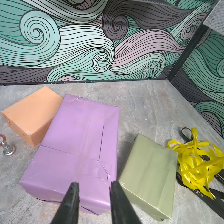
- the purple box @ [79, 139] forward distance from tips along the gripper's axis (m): 0.16
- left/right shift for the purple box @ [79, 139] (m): left: 0.03
